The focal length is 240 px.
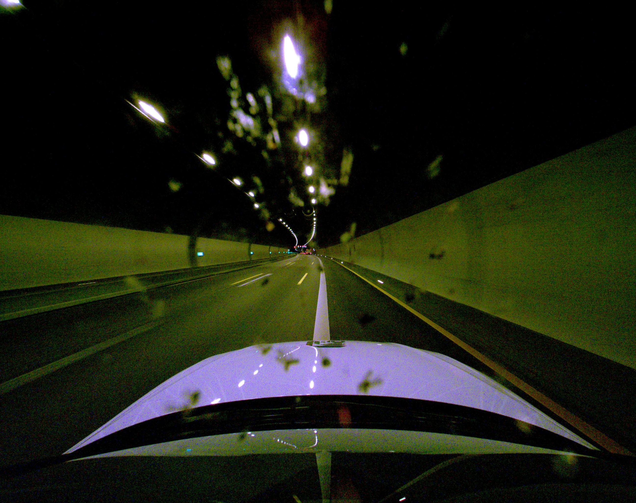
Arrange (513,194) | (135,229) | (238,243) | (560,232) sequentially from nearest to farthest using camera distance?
(560,232) < (513,194) < (135,229) < (238,243)

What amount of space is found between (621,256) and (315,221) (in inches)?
1728

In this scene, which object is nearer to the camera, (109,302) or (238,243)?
(109,302)

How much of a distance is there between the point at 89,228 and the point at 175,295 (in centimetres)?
862

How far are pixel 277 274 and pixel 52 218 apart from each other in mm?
11195

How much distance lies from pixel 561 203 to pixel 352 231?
22975mm

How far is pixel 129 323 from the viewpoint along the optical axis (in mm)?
5359

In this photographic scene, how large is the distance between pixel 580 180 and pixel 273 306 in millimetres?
6585

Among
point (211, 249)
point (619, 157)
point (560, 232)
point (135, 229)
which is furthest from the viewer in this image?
point (211, 249)

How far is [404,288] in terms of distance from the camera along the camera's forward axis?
29.6 feet

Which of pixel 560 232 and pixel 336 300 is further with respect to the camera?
pixel 336 300

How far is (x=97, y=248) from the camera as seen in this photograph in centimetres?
1347

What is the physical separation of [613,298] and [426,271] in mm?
6038

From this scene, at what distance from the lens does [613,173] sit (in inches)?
127

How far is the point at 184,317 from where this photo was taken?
5765 millimetres

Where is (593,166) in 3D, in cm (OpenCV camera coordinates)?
(388, -118, 341)

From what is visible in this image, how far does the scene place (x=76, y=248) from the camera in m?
12.3

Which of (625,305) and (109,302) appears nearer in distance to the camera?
(625,305)

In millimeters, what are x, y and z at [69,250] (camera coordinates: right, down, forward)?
(-12759, 7, 11979)

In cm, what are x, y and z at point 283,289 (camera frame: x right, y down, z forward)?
(-156, 157, 959)

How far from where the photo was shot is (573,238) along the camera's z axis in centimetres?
386

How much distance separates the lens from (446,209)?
24.6 ft

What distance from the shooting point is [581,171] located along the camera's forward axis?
358cm
